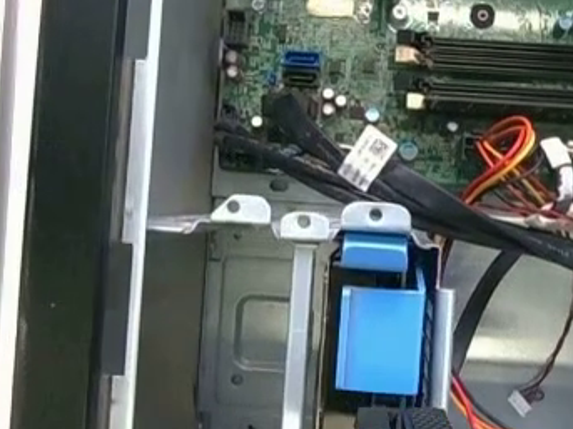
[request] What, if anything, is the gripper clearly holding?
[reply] Nothing that can be seen
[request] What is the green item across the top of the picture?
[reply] It is a computer circuit board, with connectors and slots on it.
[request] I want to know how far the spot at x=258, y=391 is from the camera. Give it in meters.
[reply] 0.329m.
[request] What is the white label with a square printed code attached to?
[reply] It is attached to the black cables that run across the computer case.
